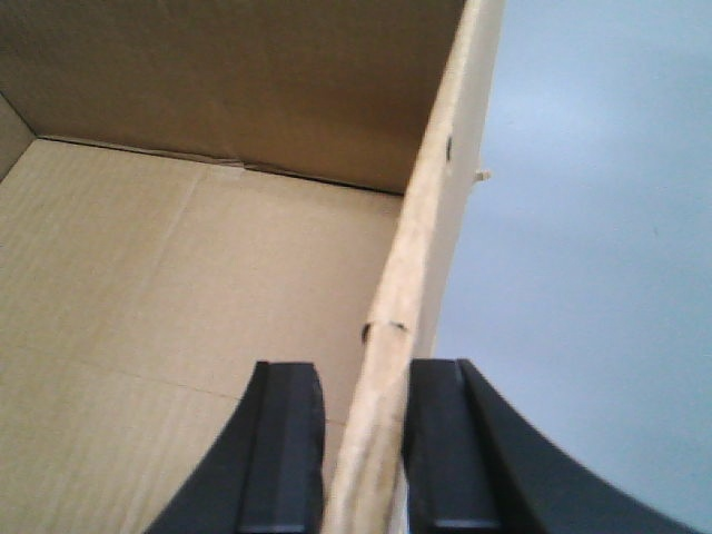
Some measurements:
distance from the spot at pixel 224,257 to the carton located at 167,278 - 35 mm
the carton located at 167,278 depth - 330 mm
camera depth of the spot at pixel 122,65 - 300 mm
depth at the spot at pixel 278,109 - 308 mm
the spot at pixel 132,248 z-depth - 342 mm
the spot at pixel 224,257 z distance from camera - 335 mm
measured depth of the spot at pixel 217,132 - 338 mm
